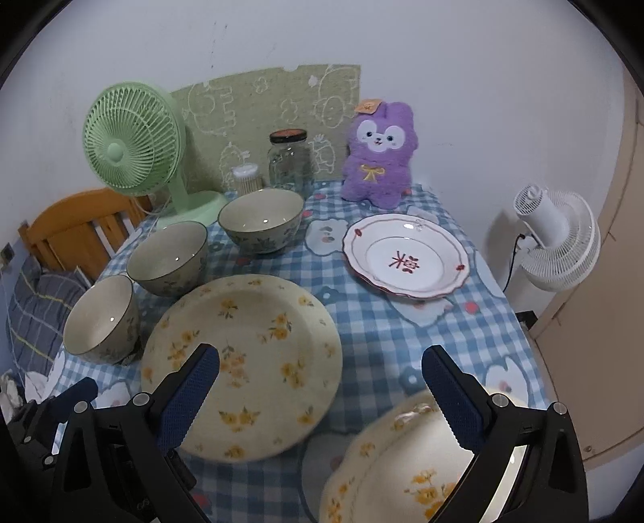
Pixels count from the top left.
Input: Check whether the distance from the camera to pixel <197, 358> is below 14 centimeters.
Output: Yes
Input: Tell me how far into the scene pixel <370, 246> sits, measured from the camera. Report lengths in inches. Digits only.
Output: 14.0
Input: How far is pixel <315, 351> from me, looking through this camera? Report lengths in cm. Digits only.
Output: 21.6
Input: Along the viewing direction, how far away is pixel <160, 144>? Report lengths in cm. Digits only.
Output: 27.3
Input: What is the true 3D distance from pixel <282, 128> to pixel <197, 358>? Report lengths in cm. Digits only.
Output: 50.4
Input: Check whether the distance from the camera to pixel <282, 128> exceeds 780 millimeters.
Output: No
